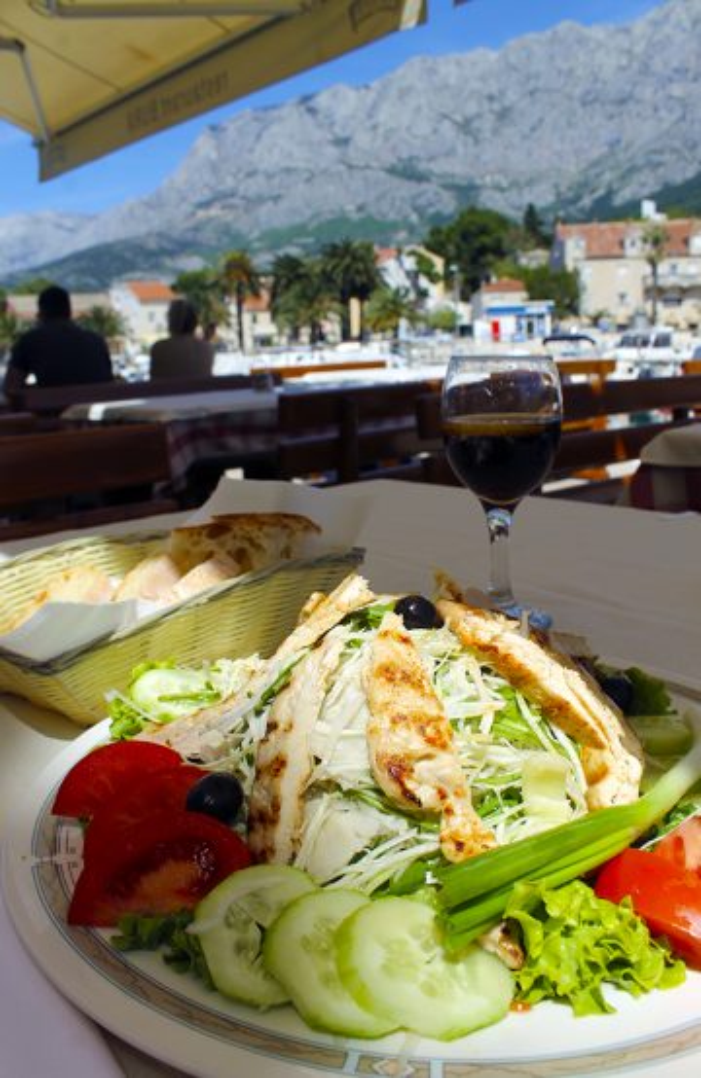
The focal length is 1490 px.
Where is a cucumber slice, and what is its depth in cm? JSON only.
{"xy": [419, 971], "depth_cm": 47.6}
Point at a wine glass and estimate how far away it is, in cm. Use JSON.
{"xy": [503, 446], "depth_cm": 75.7}
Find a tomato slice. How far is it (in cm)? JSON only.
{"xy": [156, 868], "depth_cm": 51.4}
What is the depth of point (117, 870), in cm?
50.8
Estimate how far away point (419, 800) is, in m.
0.53
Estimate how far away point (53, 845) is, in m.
0.54
